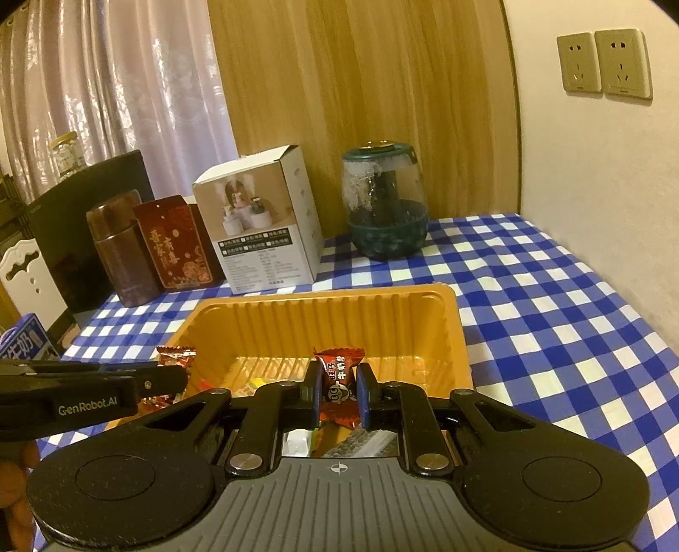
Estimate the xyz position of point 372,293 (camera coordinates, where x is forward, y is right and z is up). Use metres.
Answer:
(0.290, 0.030, 0.001)

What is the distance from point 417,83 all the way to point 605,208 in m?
0.348

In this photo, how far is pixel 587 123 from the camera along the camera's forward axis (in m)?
0.282

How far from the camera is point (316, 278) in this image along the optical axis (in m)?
0.461

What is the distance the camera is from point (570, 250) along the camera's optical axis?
0.406 metres

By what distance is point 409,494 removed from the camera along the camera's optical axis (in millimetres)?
48

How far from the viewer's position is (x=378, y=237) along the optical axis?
438 millimetres

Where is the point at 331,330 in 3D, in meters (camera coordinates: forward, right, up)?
(0.308, -0.008, -0.035)

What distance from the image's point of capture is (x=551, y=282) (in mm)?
350

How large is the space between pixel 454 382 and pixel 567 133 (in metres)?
0.422

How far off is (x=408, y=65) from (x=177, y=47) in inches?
48.93

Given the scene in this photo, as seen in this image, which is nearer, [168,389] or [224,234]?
[168,389]

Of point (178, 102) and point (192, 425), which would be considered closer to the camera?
point (192, 425)

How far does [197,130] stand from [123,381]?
143.1 centimetres

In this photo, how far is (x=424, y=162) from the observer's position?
50.2cm

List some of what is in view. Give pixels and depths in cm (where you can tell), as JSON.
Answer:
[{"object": "orange plastic tray", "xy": [449, 297], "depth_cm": 26.1}, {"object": "red wrapped candy", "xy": [339, 373], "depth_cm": 13.4}, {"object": "blue milk carton", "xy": [25, 346]}]

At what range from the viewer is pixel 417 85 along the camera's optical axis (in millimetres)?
428

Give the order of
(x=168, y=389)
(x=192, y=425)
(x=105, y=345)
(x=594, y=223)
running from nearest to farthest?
1. (x=192, y=425)
2. (x=168, y=389)
3. (x=594, y=223)
4. (x=105, y=345)
